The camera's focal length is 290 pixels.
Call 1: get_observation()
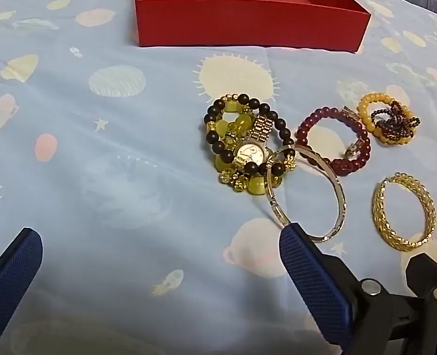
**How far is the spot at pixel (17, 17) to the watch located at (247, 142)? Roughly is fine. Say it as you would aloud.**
Thirteen inches

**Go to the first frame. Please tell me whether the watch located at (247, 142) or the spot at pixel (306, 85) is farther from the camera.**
The spot at pixel (306, 85)

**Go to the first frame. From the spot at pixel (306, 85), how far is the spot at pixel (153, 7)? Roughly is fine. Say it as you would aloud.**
Six inches

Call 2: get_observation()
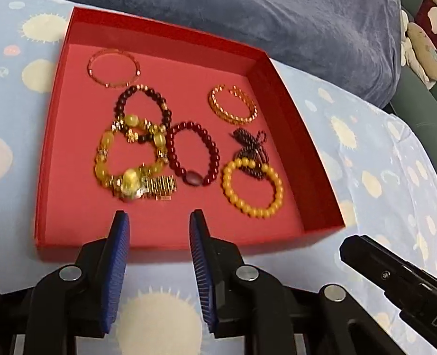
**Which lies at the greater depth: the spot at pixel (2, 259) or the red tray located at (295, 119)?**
The red tray located at (295, 119)

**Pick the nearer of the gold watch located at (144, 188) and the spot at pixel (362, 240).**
The spot at pixel (362, 240)

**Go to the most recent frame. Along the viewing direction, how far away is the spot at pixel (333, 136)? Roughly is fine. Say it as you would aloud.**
Sixteen inches

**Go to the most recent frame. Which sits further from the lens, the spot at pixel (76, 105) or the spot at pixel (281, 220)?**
The spot at pixel (281, 220)

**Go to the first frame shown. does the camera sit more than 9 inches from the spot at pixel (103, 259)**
No

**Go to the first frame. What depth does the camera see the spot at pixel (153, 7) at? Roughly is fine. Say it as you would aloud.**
Eight inches

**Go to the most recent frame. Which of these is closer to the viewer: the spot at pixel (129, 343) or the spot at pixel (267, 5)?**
The spot at pixel (129, 343)

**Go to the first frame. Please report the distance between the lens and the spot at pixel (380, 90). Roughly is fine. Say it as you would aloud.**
Ten inches

